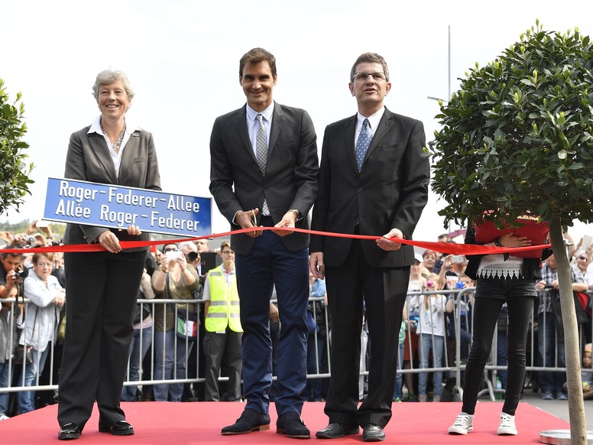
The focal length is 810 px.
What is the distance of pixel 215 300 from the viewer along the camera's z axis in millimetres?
9792

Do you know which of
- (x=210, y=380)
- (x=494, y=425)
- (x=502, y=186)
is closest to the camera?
(x=502, y=186)

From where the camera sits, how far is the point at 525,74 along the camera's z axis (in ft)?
15.5

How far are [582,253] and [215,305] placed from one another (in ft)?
16.5

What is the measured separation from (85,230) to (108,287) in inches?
16.5

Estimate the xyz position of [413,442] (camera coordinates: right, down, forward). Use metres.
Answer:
(0.74, 1.39, 5.16)

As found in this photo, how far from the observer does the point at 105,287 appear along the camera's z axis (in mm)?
5428

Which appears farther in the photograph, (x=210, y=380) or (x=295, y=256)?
(x=210, y=380)

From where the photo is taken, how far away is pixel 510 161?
15.2 ft

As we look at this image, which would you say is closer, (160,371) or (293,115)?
(293,115)

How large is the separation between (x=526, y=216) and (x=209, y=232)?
222 centimetres

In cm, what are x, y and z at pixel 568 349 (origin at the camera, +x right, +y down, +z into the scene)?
(166, 78, 500)

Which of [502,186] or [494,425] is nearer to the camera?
[502,186]

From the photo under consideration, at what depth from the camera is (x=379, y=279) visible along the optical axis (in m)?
5.19

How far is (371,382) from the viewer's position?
520cm

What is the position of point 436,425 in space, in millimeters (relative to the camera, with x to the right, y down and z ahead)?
(1015, 1469, 5901)

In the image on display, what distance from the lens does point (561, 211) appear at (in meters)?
4.95

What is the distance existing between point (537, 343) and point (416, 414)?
4.71 metres

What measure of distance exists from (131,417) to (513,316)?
2.97 metres

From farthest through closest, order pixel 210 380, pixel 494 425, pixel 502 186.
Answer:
1. pixel 210 380
2. pixel 494 425
3. pixel 502 186

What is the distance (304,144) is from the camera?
17.8 ft

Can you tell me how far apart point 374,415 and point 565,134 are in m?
2.06

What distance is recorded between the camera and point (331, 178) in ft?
17.8
